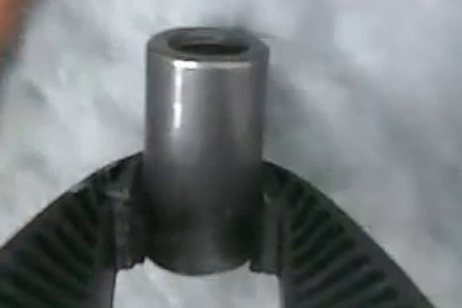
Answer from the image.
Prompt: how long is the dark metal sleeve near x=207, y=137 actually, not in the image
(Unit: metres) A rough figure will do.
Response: 0.04m end to end.

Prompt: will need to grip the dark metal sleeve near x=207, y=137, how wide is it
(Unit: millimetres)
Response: 18mm

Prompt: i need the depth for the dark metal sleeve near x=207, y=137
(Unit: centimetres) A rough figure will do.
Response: Its depth is about 11cm.

